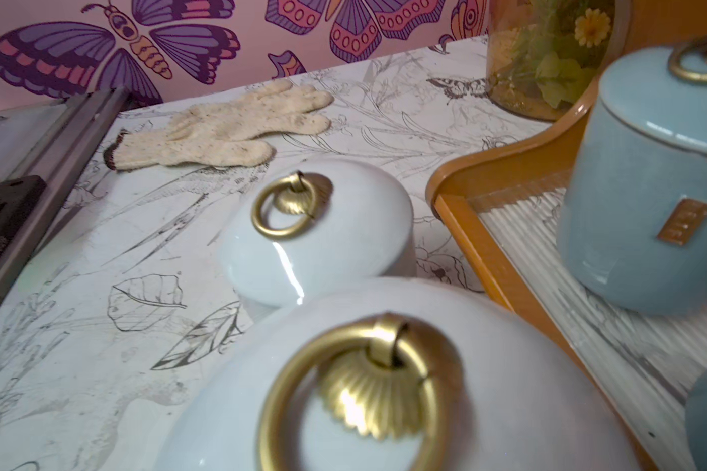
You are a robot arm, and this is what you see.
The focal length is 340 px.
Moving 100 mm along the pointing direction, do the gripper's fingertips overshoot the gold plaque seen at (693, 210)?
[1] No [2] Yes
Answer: 2
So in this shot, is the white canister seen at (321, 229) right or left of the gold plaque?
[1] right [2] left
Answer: 2
